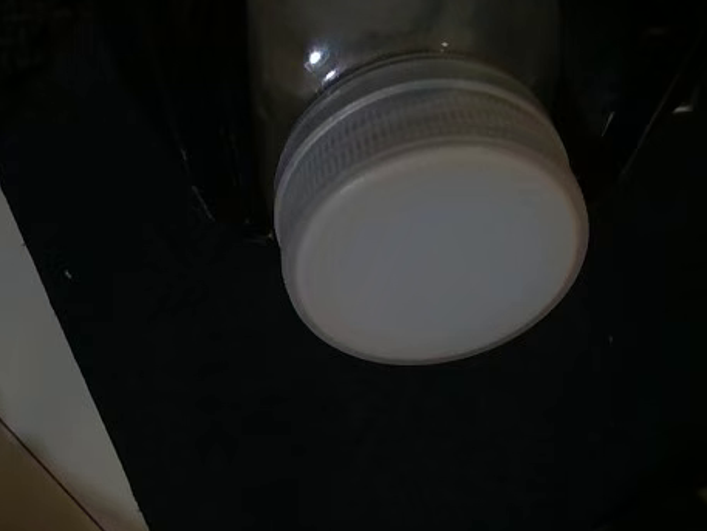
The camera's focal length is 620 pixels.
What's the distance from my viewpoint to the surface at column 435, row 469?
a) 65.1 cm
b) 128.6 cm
a
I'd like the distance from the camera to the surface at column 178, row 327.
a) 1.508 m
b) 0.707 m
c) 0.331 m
b
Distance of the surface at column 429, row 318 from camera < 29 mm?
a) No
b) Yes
a
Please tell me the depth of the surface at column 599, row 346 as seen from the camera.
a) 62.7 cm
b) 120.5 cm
a
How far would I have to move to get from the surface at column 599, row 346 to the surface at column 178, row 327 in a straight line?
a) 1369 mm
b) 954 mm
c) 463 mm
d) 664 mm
c
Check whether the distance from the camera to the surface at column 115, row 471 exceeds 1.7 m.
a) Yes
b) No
b
